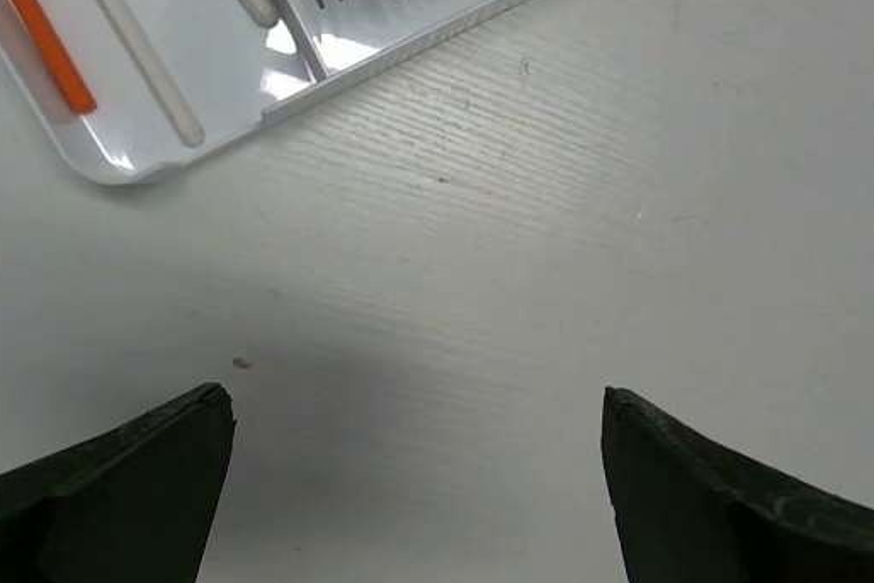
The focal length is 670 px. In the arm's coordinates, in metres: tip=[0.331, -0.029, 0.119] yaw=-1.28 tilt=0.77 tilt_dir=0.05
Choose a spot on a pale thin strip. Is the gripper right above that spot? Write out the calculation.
Pale thin strip: at (181, 114)
Going straight down, the gripper lands at: (363, 329)
Error right in the image ≈ -0.062 m
Error up in the image ≈ 0.077 m
Image right, in the arm's axes = (cos(yaw), sin(yaw)) = (cos(-1.28), sin(-1.28)) = (0.287, -0.958)
Image up, in the arm's axes = (-sin(yaw), cos(yaw)) = (0.958, 0.287)
Move = error right × image right + error up × image up = -0.062 × (0.287, -0.958) + 0.077 × (0.958, 0.287) = (0.056, 0.081) m
Target = tip + move = (0.331, -0.029) + (0.056, 0.081) = (0.387, 0.052) m
Distance to move = √(0.056² + 0.081²) = 0.098 m
Lined up (within 0.02 m)? 0.098 ≥ 0.02, so no
